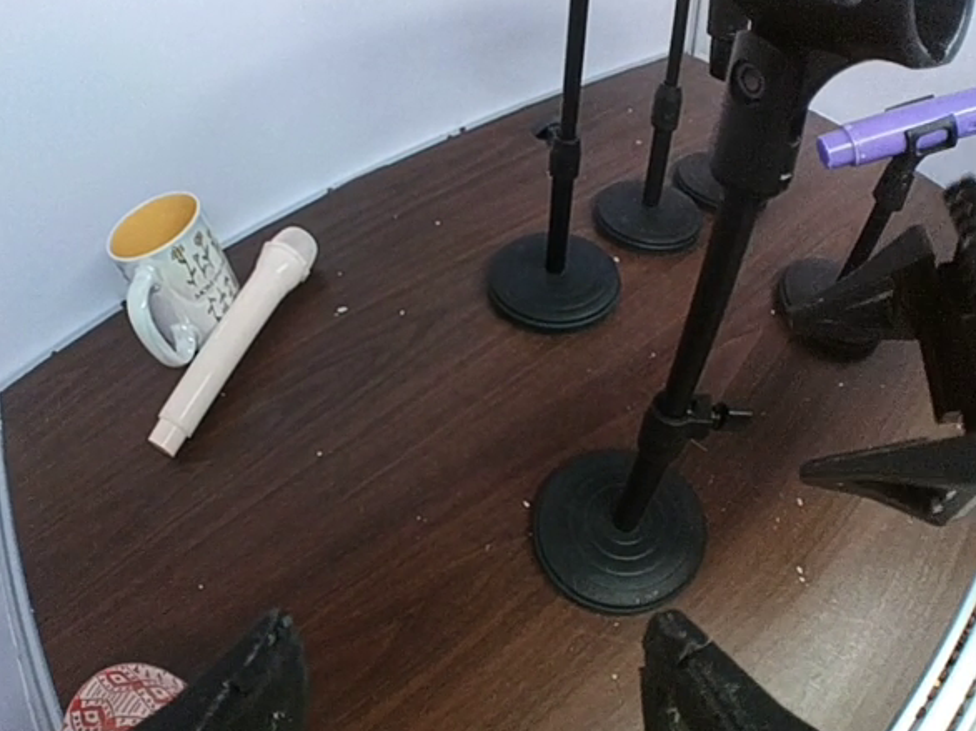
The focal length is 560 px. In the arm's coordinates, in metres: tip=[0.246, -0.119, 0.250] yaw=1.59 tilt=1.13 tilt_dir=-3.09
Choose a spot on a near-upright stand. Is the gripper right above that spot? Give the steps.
Near-upright stand: at (617, 520)
Where the gripper would land: (505, 717)
Error right in the picture ≈ 0.070 m
Error up in the picture ≈ 0.112 m
Picture right, in the arm's axes = (cos(yaw), sin(yaw)) = (cos(1.59), sin(1.59)) = (-0.019, 1.000)
Picture up, in the arm's axes = (-sin(yaw), cos(yaw)) = (-1.000, -0.019)
Move = error right × picture right + error up × picture up = 0.070 × (-0.019, 1.000) + 0.112 × (-1.000, -0.019) = (-0.113, 0.068) m
Target = tip + move = (0.246, -0.119) + (-0.113, 0.068) = (0.133, -0.051) m
Distance to move = √((-0.113)² + 0.068²) = 0.132 m
Lined up (within 0.02 m)? 0.132 ≥ 0.02, so no
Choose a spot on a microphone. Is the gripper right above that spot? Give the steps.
Microphone: at (925, 127)
Where the gripper would land: (505, 717)
Error right in the picture ≈ 0.308 m
Error up in the picture ≈ 0.275 m
Picture right, in the arm's axes = (cos(yaw), sin(yaw)) = (cos(1.59), sin(1.59)) = (-0.019, 1.000)
Picture up, in the arm's axes = (-sin(yaw), cos(yaw)) = (-1.000, -0.019)
Move = error right × picture right + error up × picture up = 0.308 × (-0.019, 1.000) + 0.275 × (-1.000, -0.019) = (-0.281, 0.303) m
Target = tip + move = (0.246, -0.119) + (-0.281, 0.303) = (-0.035, 0.184) m
Distance to move = √((-0.281)² + 0.303²) = 0.413 m
Lined up (within 0.02 m)? 0.413 ≥ 0.02, so no
